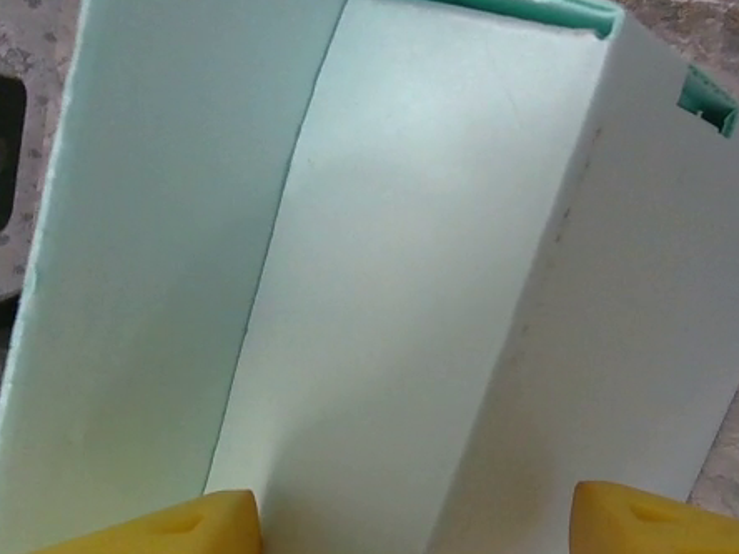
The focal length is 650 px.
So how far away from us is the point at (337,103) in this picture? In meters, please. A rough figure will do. Roughly 0.08 meters from the viewpoint.
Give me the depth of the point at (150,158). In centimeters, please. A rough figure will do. Roughly 8 centimeters.
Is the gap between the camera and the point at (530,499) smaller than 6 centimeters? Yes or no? No.
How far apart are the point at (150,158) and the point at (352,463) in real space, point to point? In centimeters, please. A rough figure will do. About 4 centimeters apart.
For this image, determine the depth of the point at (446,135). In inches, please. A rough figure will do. Somewhere near 3 inches.
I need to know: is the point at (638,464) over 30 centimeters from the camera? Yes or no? No.
